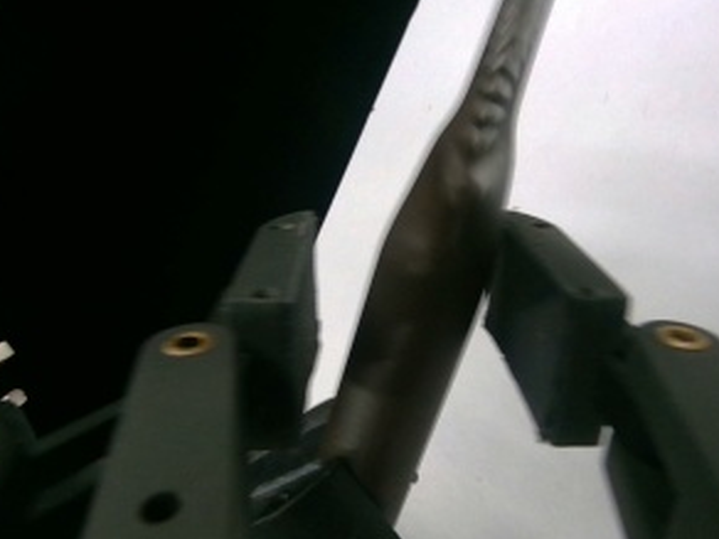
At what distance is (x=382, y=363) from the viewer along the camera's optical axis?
9.7cm

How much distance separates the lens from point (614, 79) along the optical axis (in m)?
0.228

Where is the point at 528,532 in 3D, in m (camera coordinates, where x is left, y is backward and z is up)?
(-0.058, -0.183, -0.091)

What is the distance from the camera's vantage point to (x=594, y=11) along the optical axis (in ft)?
0.836

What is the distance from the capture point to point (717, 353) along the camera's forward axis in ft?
0.222

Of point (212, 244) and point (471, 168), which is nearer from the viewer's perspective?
point (471, 168)

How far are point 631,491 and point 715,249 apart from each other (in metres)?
0.131

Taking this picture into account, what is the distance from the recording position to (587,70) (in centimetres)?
24.4

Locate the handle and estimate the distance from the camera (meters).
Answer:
(437, 269), 0.095 meters

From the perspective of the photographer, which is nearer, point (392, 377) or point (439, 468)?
point (392, 377)

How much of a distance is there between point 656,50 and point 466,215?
0.178 m

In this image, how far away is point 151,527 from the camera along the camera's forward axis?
50 millimetres

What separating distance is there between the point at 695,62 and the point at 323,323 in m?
0.236

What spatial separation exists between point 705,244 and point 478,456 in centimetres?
11.2

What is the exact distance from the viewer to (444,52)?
1.133 feet

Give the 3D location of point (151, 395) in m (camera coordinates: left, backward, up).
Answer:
(0.026, -0.066, -0.016)

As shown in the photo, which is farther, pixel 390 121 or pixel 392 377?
pixel 390 121

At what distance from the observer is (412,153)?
33.3 centimetres
